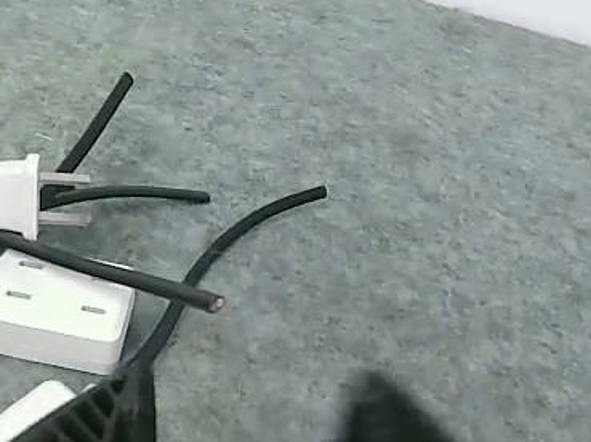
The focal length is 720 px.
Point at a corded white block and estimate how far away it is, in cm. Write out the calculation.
Pixel: (34, 309)
Edge pixels: (26, 359), (55, 266)
Apparent size = sqrt((55 - 26)**2 + (359 - 266)**2) = 97 px
Actual size ~ 2.8 cm
Depth = focal length * actual size / apparent size = 720 * 2.8 / 97 = 20.8 cm
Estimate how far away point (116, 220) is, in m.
0.24
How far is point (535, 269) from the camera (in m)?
0.28
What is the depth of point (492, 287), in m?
0.27
